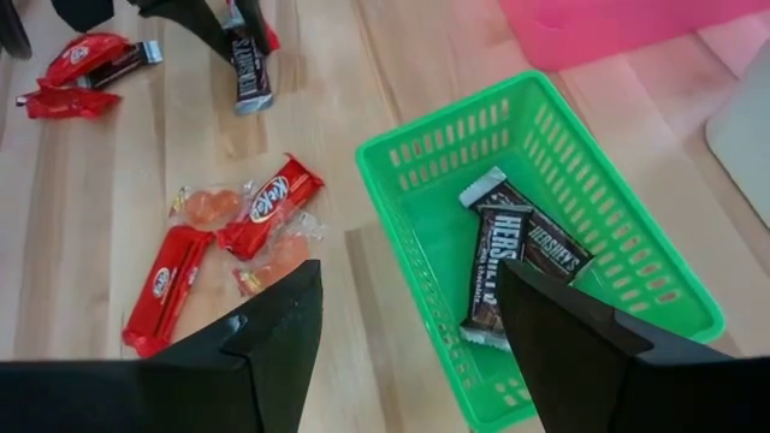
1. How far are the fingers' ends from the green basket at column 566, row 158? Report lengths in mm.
My estimate: 146 millimetres.
